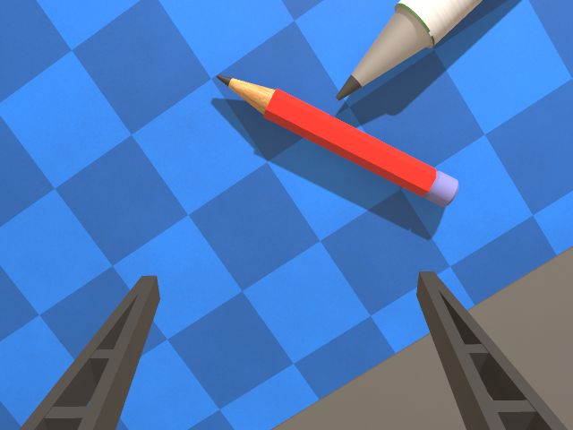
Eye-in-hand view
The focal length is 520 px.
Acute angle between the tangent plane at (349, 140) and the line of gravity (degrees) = 89 deg
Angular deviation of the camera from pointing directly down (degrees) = 10 deg
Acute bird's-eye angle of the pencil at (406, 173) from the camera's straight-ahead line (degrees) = 66 deg
